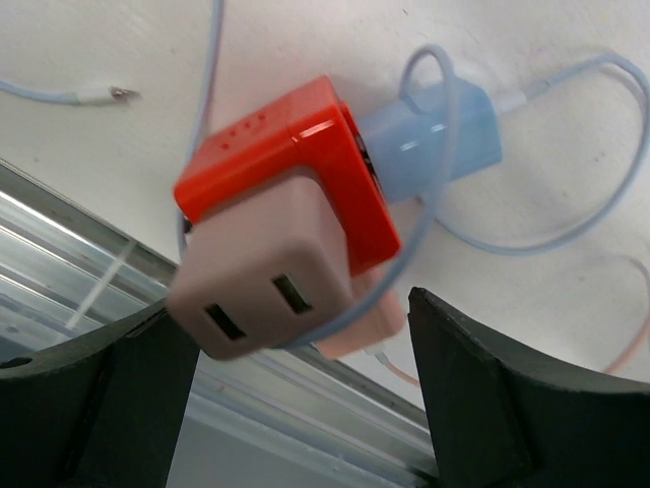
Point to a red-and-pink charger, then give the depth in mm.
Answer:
[284,203], 100 mm

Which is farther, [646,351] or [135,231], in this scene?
[646,351]

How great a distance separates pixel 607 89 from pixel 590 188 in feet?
0.156

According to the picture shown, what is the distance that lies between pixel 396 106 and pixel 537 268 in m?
0.135

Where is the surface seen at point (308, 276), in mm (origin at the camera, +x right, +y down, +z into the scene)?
(-3, 6, 88)

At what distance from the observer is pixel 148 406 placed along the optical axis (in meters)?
0.101

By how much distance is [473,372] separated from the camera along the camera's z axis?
0.280 feet

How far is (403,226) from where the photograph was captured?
0.202 m

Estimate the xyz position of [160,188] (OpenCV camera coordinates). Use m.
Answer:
(-0.076, -0.027, 0.185)

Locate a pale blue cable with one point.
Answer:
(524, 249)

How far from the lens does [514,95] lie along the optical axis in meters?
0.170

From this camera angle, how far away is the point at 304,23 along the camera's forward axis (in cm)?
15.2

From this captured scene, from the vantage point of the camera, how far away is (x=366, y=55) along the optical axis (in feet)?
0.520

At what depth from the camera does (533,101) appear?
0.172m

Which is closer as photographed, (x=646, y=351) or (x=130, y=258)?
(x=130, y=258)

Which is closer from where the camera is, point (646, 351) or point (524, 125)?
point (524, 125)

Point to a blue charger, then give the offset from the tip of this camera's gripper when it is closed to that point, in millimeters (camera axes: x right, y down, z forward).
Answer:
[437, 142], offset (43, -51, -21)

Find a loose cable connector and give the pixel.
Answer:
(122,94)

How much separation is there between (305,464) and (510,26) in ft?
1.023

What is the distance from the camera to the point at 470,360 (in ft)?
0.286

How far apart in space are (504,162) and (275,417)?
8.60 inches
